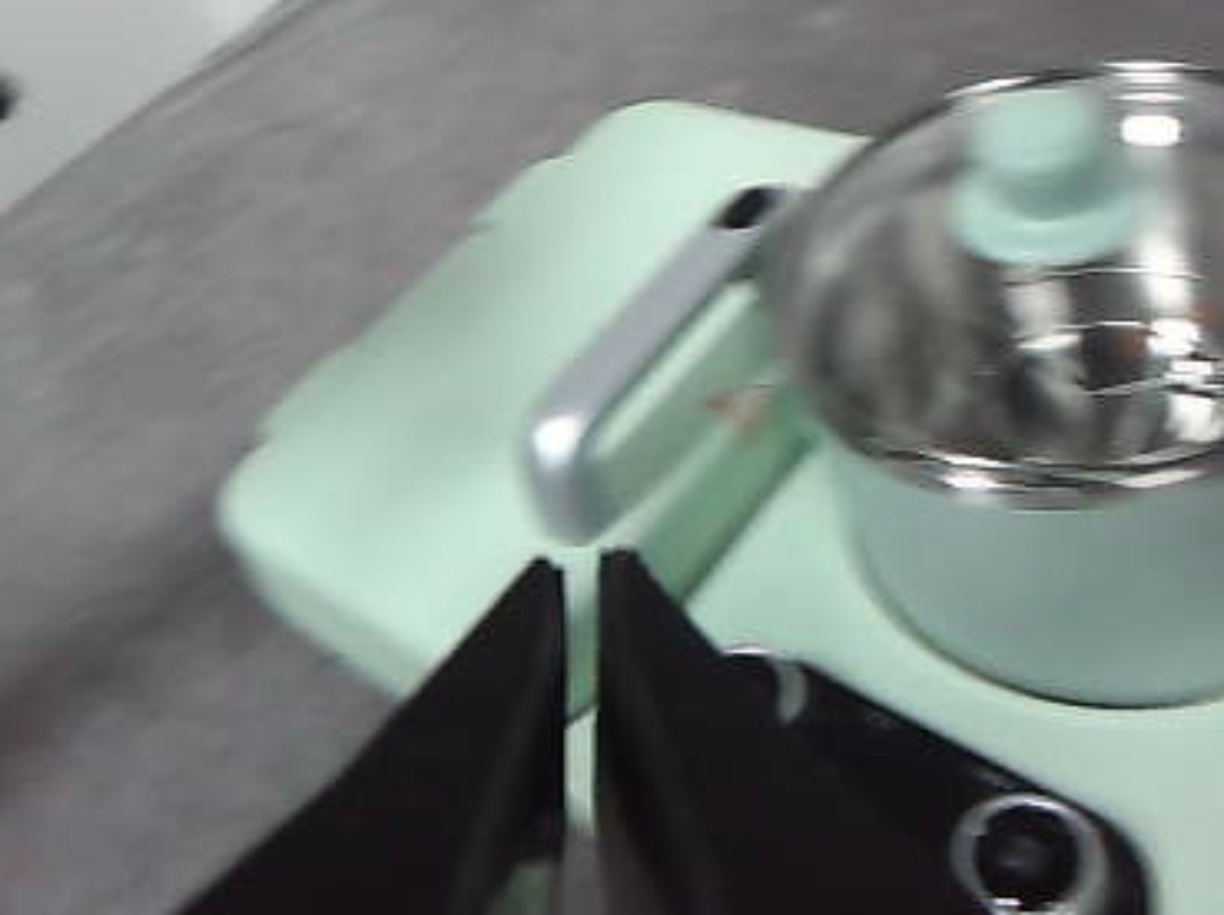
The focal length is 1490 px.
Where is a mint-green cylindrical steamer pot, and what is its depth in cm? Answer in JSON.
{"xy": [1089, 309], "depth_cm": 38.7}
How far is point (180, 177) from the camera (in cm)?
90.5
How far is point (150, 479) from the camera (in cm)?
68.9
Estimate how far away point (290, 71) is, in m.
0.965
